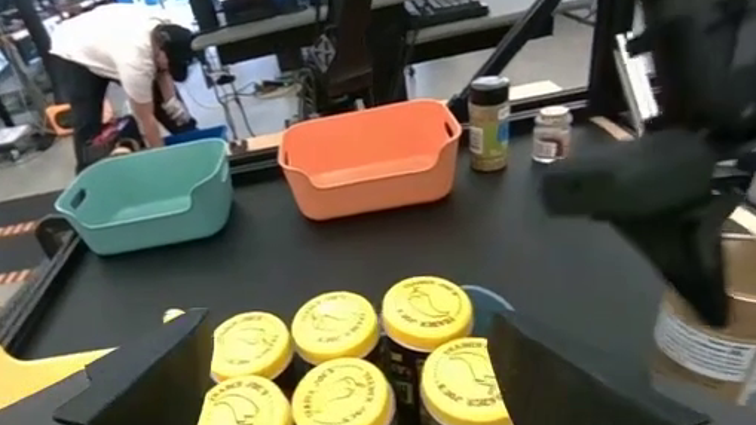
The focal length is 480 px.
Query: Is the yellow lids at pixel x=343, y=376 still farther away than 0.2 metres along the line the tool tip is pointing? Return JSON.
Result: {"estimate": false}
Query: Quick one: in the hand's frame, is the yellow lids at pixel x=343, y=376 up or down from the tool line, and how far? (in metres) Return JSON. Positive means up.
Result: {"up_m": -0.087}
